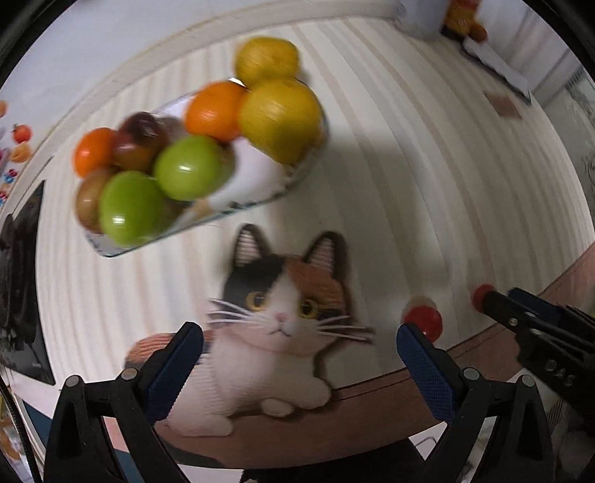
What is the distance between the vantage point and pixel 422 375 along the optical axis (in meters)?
0.072

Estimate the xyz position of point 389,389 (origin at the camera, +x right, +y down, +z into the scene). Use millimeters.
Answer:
(78, 122, 158)

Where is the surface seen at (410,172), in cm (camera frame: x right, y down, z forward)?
(10.3, -6.4, 19.2)

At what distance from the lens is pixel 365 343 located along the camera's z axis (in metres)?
0.169

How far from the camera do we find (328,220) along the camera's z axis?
0.190 meters

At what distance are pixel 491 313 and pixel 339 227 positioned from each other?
0.138 metres

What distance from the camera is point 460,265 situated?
6.80 inches

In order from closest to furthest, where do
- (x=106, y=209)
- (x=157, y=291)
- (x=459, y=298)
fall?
(x=106, y=209) → (x=459, y=298) → (x=157, y=291)

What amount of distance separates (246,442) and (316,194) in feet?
0.775

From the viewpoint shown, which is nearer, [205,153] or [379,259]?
[205,153]

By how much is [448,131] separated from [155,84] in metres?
0.402

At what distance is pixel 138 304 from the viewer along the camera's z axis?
190mm

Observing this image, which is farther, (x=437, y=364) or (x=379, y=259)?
(x=379, y=259)

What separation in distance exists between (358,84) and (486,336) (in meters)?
0.294

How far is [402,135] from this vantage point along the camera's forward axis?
0.201 m

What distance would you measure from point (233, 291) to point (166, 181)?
10.3 centimetres

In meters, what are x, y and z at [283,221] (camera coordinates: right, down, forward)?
(-0.011, -0.016, 0.193)

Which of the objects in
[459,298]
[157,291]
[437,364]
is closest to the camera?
[437,364]

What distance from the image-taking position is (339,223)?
0.618 ft

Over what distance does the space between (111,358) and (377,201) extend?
1.063 feet

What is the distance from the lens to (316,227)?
0.622ft

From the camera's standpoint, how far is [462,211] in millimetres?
182
